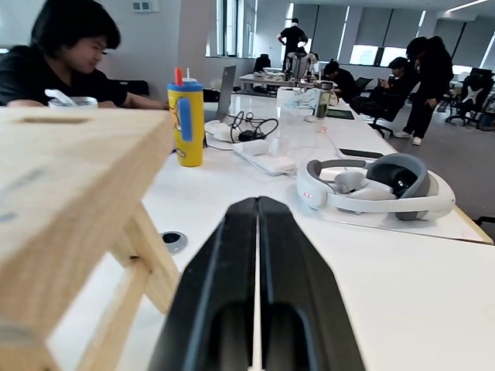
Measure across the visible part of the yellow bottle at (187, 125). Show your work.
Real size: about 20.5 cm
Opposite edges: (184, 83), (191, 166)
Apparent size = sqrt((191 - 184)^2 + (166 - 83)^2) = 83 px
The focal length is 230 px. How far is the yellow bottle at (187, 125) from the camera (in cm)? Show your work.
Distance = focal length * real size / apparent size = 230 * 20.5 / 83 = 56.8 cm
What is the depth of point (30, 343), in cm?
8.0
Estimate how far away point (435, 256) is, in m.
0.391
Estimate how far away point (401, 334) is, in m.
0.273
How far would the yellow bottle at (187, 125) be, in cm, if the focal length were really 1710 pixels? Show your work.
Distance = focal length * real size / apparent size = 1710 * 20.5 / 83 = 422.3 cm
